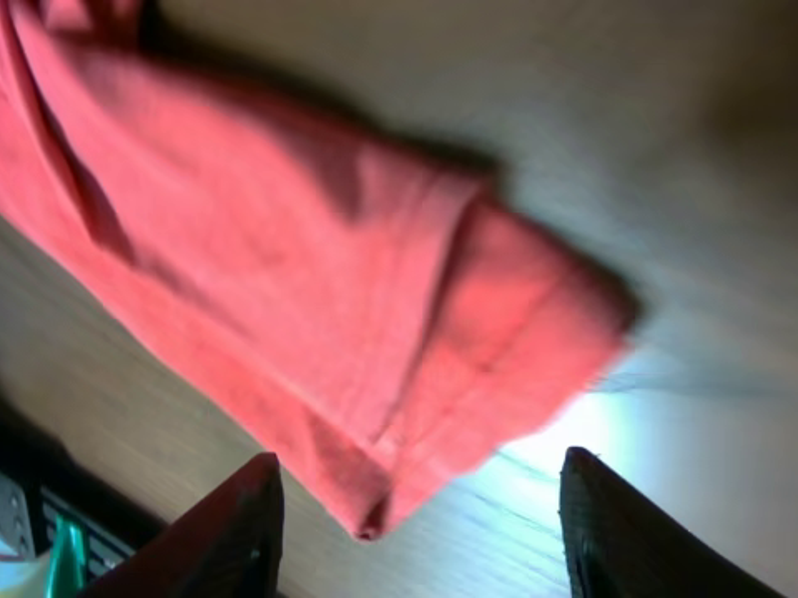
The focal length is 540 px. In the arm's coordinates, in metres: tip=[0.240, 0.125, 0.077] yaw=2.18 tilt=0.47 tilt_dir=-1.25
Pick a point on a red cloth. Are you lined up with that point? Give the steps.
Red cloth: pixel (313, 264)
Going straight down, the gripper lands at: (536, 341)
Error right in the picture ~ -0.074 m
Error up in the picture ~ 0.018 m
Picture right, in the arm's axes = (cos(yaw), sin(yaw)) = (cos(2.18), sin(2.18)) = (-0.572, 0.820)
Picture up, in the arm's axes = (-sin(yaw), cos(yaw)) = (-0.820, -0.572)
Move = error right * picture right + error up * picture up = -0.074 * (-0.572, 0.820) + 0.018 * (-0.820, -0.572) = (0.028, -0.071) m
Target = tip + move = (0.240, 0.125) + (0.028, -0.071) = (0.268, 0.054) m
Distance to move = sqrt(0.028**2 + (-0.071)**2) = 0.076 m
Lined up (within 0.02 m)? 0.076 >= 0.02, so no
